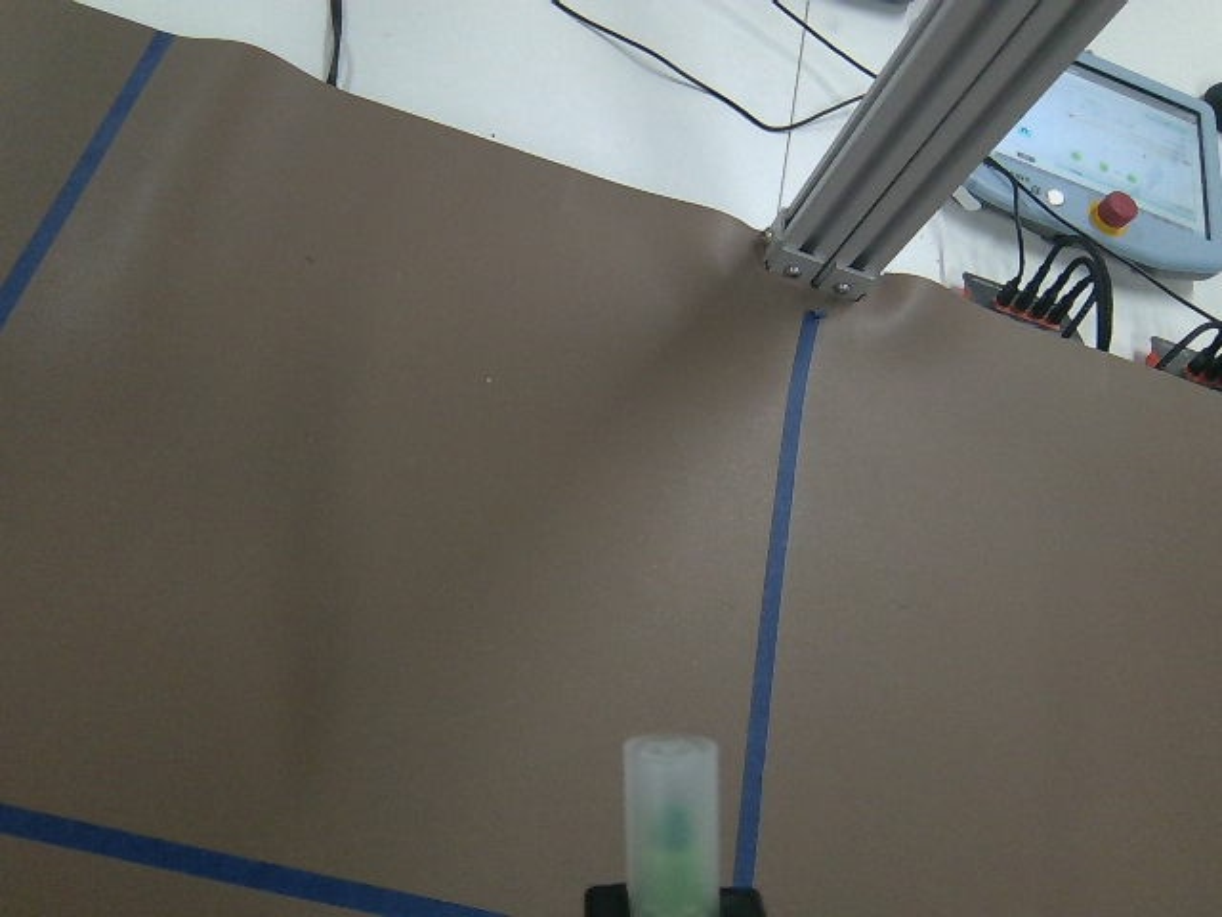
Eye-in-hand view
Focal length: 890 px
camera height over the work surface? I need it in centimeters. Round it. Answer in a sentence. The lens's height over the work surface is 42 cm.
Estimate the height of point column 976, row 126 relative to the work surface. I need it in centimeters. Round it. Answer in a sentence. Point column 976, row 126 is 14 cm above the work surface.
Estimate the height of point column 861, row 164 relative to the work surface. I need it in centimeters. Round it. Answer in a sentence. Measured up from the work surface, point column 861, row 164 is at 10 cm.
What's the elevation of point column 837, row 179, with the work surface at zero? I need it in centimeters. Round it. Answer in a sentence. Measured up from the work surface, point column 837, row 179 is at 8 cm.
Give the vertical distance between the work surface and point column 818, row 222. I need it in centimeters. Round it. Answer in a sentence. Relative to the work surface, the height of point column 818, row 222 is 5 cm.
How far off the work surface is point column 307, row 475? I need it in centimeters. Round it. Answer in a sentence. Measured up from the work surface, point column 307, row 475 is at 0 cm.
